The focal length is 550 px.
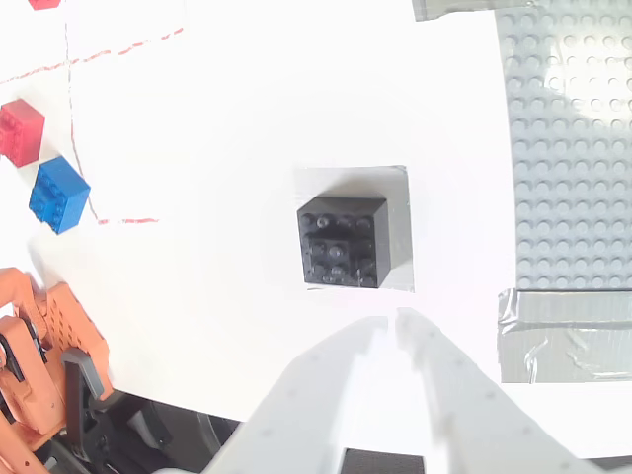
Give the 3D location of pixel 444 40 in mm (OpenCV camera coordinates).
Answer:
(37, -67, 193)

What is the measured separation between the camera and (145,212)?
27.1cm

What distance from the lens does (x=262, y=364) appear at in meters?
0.277

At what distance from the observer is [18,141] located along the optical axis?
266 mm

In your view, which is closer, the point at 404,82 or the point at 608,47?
the point at 608,47

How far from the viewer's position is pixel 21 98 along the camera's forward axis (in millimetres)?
281

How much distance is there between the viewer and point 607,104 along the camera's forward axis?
0.584ft

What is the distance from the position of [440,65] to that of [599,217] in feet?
0.285

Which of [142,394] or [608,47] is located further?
[142,394]

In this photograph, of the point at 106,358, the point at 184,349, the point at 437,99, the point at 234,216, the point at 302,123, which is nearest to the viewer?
the point at 437,99

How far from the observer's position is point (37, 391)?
0.944 ft

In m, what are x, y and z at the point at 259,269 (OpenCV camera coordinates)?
(-0.042, 0.025, 0.257)

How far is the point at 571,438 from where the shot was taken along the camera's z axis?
227mm

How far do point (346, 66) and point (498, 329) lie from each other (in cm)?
12.9

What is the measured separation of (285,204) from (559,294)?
12.6cm

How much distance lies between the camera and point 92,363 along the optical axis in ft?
1.025

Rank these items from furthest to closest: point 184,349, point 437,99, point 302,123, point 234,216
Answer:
point 184,349
point 234,216
point 302,123
point 437,99

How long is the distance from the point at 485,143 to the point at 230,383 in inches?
7.63

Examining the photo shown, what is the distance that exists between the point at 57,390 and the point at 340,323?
0.220m

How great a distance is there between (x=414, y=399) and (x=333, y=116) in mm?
140

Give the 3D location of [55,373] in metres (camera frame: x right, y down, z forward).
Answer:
(-0.205, 0.111, 0.310)

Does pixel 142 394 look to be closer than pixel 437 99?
No

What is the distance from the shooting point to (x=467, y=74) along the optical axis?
0.640 feet
